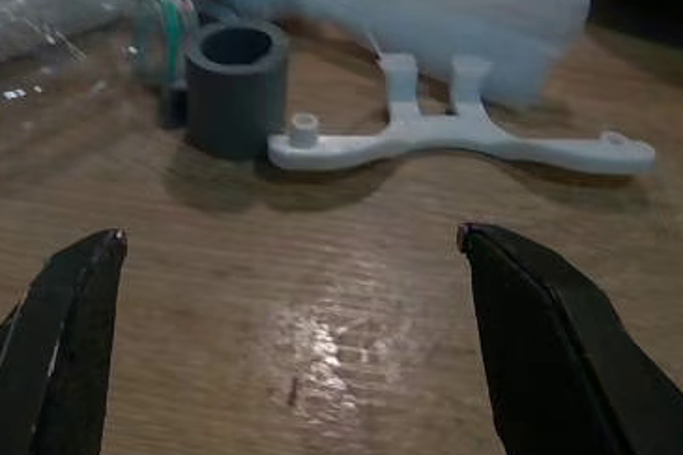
Side to side, the width of the grey cap is about 2.7 centimeters.
The longest side of the grey cap is approximately 4.0 centimeters.
